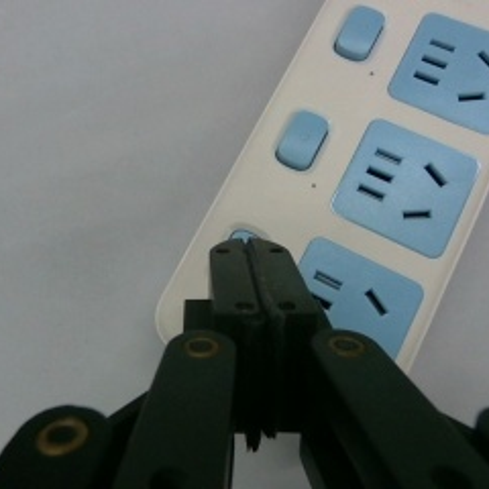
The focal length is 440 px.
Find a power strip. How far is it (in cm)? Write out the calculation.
Position in the image: (357, 182)
Edge pixels: (259, 122), (475, 218)
Size in pixels = √((475 − 259)² + (218 − 122)²) = 236 px
Real size ≈ 6.9 cm
Depth = focal length × real size / size in pixels = 440 × 6.9 / 236 = 12.9 cm
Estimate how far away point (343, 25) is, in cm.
14.4
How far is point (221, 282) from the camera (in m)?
0.088
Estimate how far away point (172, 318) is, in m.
0.126
